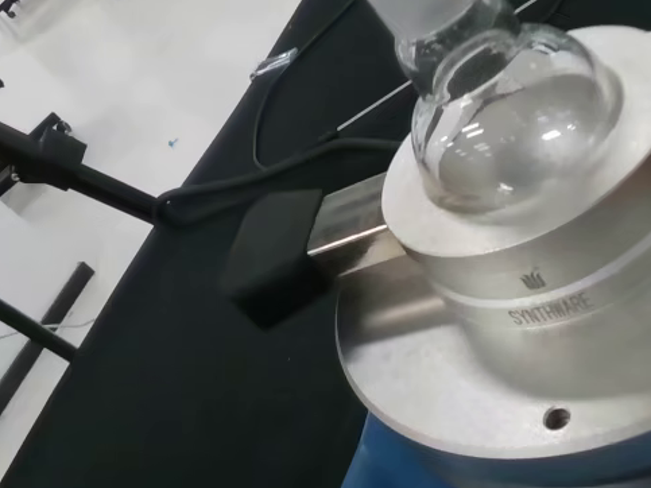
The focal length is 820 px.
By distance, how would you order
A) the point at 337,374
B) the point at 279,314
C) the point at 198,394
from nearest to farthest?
the point at 279,314 → the point at 337,374 → the point at 198,394

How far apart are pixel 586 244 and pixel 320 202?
0.310 ft

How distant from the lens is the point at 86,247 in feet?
8.84

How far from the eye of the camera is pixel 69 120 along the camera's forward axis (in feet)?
12.05

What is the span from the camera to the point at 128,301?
1.775 ft

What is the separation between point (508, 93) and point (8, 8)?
5263 millimetres

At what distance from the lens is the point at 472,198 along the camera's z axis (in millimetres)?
187

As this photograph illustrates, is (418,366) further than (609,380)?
Yes

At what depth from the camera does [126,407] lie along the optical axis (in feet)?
1.49

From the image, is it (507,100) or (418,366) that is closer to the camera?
(507,100)

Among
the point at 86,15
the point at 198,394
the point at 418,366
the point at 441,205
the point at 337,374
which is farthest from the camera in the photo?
the point at 86,15

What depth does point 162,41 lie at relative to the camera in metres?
3.69

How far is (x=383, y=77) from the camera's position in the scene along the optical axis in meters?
0.55

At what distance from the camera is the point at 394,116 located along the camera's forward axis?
0.50 m

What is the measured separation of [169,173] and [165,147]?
8.34 inches

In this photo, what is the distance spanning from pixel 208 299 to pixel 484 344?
0.30 meters

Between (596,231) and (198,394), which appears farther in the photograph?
(198,394)

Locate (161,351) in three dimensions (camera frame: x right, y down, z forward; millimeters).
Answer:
(-93, 61, 473)

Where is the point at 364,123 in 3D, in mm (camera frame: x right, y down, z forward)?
(25, -76, 518)

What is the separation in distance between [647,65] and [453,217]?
0.178ft

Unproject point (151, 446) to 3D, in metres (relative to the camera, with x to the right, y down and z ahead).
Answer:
(-0.086, 0.101, 0.414)

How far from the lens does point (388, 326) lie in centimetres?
23.3

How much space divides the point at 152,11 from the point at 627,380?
4.20 meters
